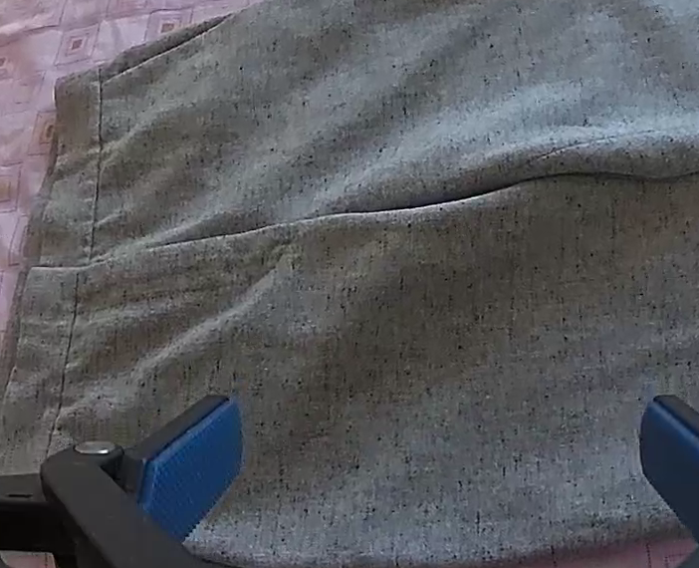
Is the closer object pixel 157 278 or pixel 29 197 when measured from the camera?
pixel 157 278

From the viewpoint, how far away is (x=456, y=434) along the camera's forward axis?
0.345 m

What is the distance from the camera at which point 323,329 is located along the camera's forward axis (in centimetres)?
35.8

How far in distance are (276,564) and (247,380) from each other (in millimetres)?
90

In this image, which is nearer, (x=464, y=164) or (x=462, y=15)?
(x=464, y=164)

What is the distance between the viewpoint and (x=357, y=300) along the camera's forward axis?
14.03 inches

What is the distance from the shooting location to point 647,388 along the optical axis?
33.1cm

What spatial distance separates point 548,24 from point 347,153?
151mm

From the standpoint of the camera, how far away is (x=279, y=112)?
43.0 cm

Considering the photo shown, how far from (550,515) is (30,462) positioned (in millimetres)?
268

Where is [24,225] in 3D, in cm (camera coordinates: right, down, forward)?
(-21.4, -3.5, 45.6)

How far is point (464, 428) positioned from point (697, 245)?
0.149m

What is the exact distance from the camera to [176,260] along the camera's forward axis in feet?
1.287

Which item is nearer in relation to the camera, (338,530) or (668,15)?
(338,530)

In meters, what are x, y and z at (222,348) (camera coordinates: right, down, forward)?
(-0.063, 0.032, 0.367)

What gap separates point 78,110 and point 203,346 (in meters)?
0.205

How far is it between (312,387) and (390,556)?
88 millimetres

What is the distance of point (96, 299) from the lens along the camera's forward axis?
0.400 m

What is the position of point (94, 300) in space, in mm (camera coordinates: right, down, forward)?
(-143, 10, 400)

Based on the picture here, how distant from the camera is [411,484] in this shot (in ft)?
1.110

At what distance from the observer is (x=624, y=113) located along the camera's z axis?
1.258ft
